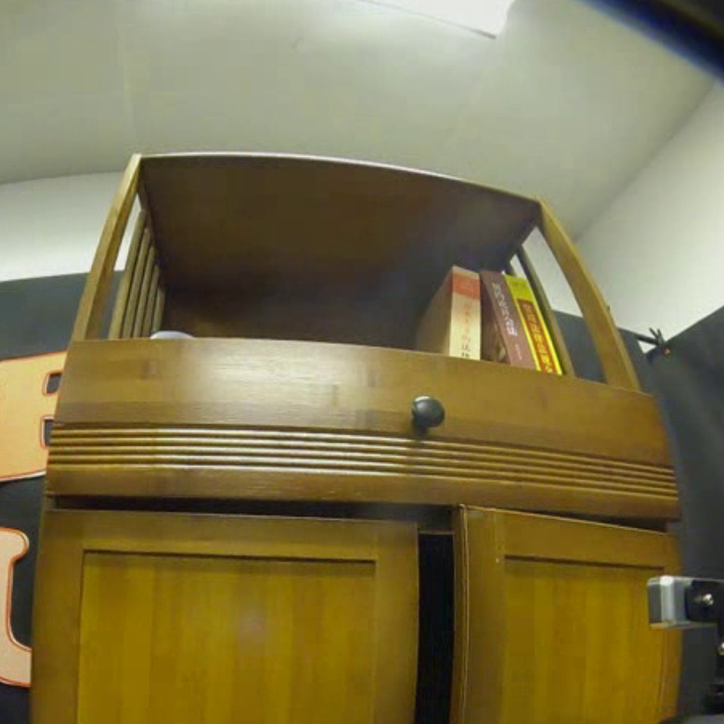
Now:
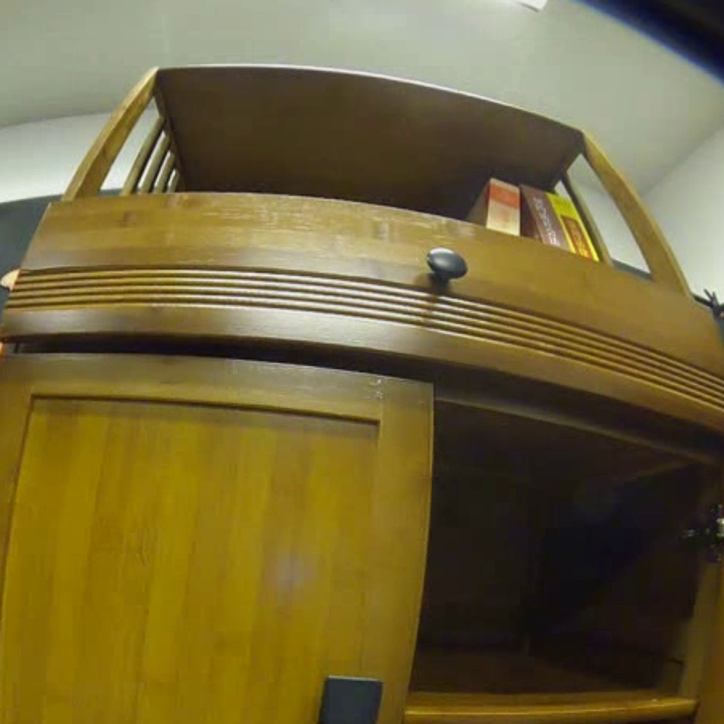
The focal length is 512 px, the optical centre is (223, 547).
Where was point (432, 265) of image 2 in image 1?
[414, 412]
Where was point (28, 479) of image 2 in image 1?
[89, 624]
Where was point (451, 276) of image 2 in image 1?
[430, 423]
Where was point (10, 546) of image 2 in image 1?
[79, 679]
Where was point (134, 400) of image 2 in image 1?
[175, 555]
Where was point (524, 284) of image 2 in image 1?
[489, 416]
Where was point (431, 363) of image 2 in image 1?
[414, 506]
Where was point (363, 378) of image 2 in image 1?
[360, 523]
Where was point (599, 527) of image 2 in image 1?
hidden
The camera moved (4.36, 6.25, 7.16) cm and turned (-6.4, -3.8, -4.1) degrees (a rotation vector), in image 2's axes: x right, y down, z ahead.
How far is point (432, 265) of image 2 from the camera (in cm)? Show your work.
In image 1: (414, 412)
Lens distortion: too large to triangulate
Depth by eye ≈ 25.9 cm
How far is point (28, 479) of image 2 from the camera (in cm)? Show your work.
In image 1: (89, 624)
Lens distortion: too large to triangulate
Depth by eye ≈ 29.5 cm
